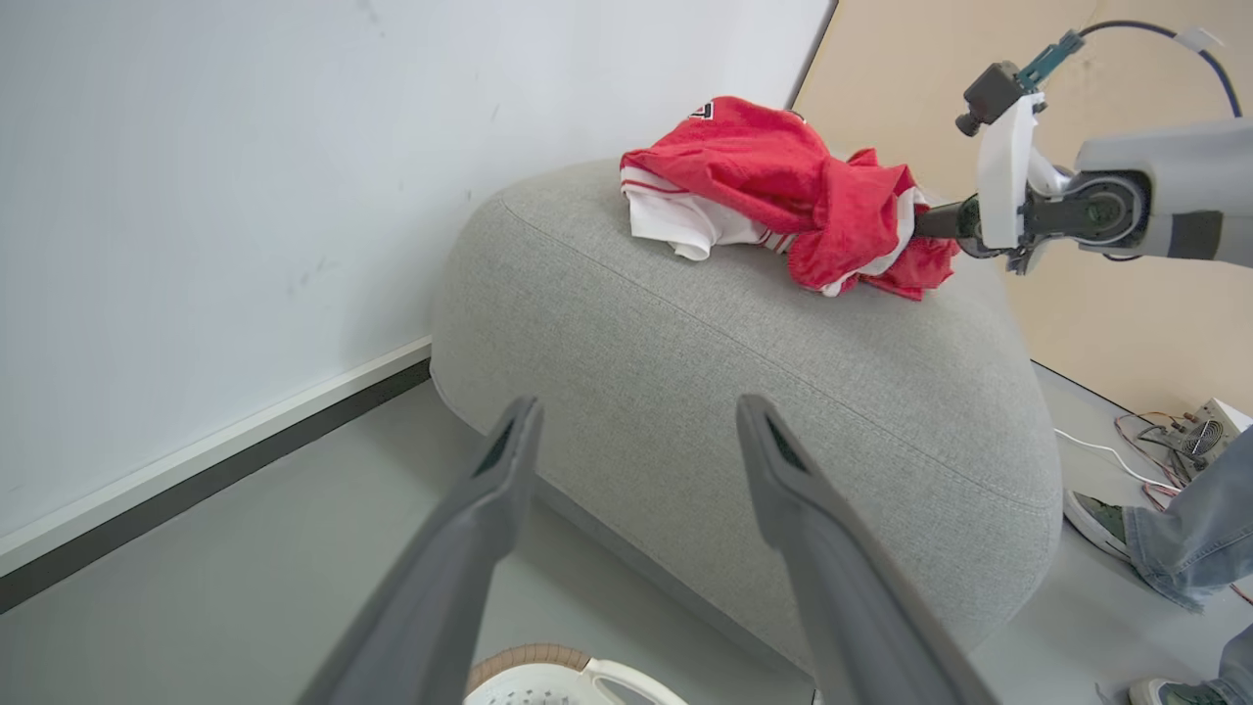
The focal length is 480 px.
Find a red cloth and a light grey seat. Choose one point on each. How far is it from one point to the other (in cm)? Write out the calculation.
Red cloth: at (741, 153), depth ≈ 36.3 cm
Light grey seat: at (598, 324), depth ≈ 37.3 cm
Offset across the image ≈ 17.1 cm
Depth offset = 37.3 − 36.3 = 1.0 cm
Straight-line distance = √(offset across the image² + depth offset²) = √(17.1² + 1.0²) = 17.1 cm
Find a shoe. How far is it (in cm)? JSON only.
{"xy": [1093, 515], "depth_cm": 79.9}
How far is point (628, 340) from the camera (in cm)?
36.5
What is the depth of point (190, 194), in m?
0.323
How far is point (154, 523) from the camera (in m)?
0.411
